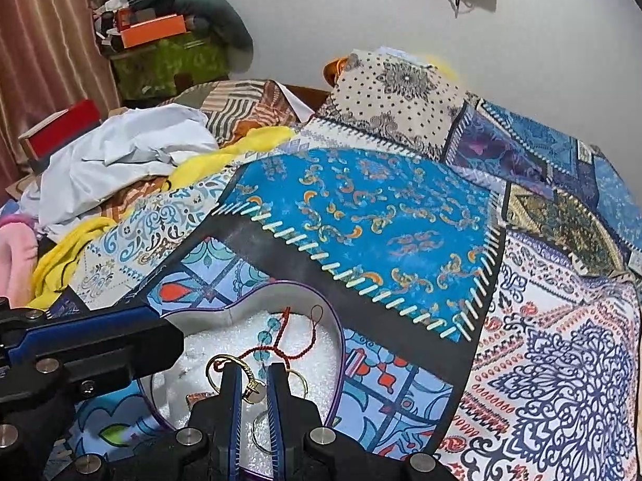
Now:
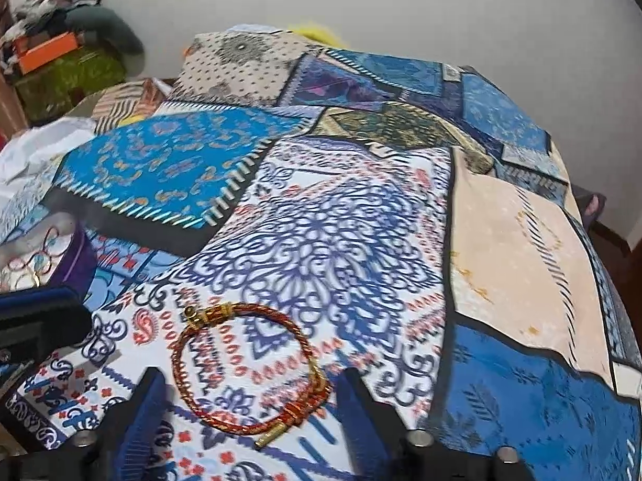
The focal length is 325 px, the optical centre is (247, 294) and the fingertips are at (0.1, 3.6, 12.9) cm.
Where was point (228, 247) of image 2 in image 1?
[545, 414]
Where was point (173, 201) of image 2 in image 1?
[418, 292]
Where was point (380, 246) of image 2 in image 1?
[619, 415]
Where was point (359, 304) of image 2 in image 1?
[607, 474]
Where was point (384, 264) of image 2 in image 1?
[617, 431]
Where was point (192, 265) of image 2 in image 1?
[520, 434]
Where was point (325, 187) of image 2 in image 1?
[571, 325]
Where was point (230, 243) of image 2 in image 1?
[544, 405]
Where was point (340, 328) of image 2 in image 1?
out of view
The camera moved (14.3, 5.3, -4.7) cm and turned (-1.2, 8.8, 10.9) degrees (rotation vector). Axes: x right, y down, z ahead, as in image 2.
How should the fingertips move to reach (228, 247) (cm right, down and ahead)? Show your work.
In image 1: (545, 414)
Lens distortion: too large to triangulate
Estimated depth ~ 16.5 cm
Right of the camera = (x - centre x) * depth / focal length = (228 - 247) * 16.5 / 325 = -1.0 cm
Down from the camera = (y - centre y) * depth / focal length = (247 - 294) * 16.5 / 325 = -2.4 cm
Offset = (right, down, depth) - fingertips = (-1.0, -2.4, 16.5) - (0.1, 3.6, 12.9) = (-1.1, -6.0, 3.6) cm
Would the fingertips close on that exact spot? no
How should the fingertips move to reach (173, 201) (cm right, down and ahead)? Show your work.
In image 1: (418, 292)
Lens distortion: too large to triangulate
Estimated depth ~ 25.8 cm
Right of the camera ~ -6.1 cm
Down from the camera ~ -7.7 cm
Offset = (right, down, depth) - fingertips = (-6.1, -7.7, 25.8) - (0.1, 3.6, 12.9) = (-6.2, -11.3, 12.9) cm
Would the fingertips close on that exact spot? no
